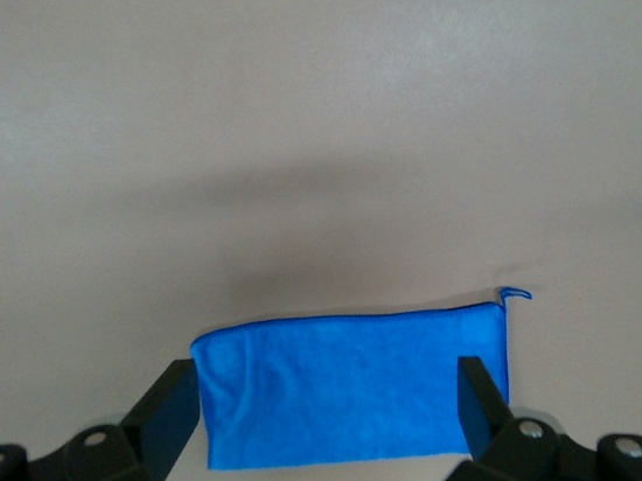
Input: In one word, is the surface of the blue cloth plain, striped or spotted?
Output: Plain
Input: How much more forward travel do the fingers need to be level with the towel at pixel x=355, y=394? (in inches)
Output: Approx. 9.7 inches.
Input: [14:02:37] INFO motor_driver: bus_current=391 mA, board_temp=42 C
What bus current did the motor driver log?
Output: The motor driver logged a bus current of 391 mA.
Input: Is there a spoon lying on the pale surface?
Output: No, there isn't.
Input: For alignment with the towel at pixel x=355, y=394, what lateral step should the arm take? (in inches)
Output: 0.4 inches to the right.
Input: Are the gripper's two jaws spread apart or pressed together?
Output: Spread apart
